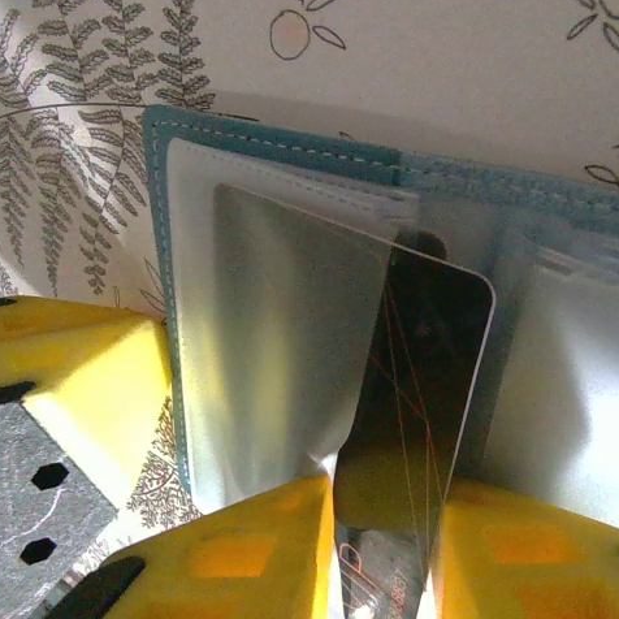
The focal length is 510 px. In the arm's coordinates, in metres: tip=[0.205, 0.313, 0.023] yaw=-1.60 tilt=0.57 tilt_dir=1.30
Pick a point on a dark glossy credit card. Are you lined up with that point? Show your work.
Dark glossy credit card: pixel (420, 373)
Going straight down, the gripper lands at: (379, 499)
Error right in the picture ≈ 0.008 m
Error up in the picture ≈ 0.027 m
Picture right, in the arm's axes = (cos(yaw), sin(yaw)) = (cos(-1.60), sin(-1.60)) = (-0.029, -1.000)
Picture up, in the arm's axes = (-sin(yaw), cos(yaw)) = (1.000, -0.029)
Move = error right × picture right + error up × picture up = 0.008 × (-0.029, -1.000) + 0.027 × (1.000, -0.029) = (0.027, -0.009) m
New position = tip + move = (0.205, 0.313) + (0.027, -0.009) = (0.232, 0.304) m
Distance to move = √(0.027² + (-0.009)²) = 0.028 m
Lined up (within 0.02 m)? 0.028 ≥ 0.02, so no
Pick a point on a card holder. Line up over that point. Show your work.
Card holder: pixel (280, 147)
Going straight down, the gripper lands at: (379, 499)
Error right in the picture ≈ -0.022 m
Error up in the picture ≈ 0.061 m
Picture right, in the arm's axes = (cos(yaw), sin(yaw)) = (cos(-1.60), sin(-1.60)) = (-0.029, -1.000)
Picture up, in the arm's axes = (-sin(yaw), cos(yaw)) = (1.000, -0.029)
Move = error right × picture right + error up × picture up = -0.022 × (-0.029, -1.000) + 0.061 × (1.000, -0.029) = (0.062, 0.020) m
New position = tip + move = (0.205, 0.313) + (0.062, 0.020) = (0.267, 0.333) m
Distance to move = √(0.062² + 0.020²) = 0.065 m
Already lined up (within 0.02 m)? 0.065 ≥ 0.02, so no
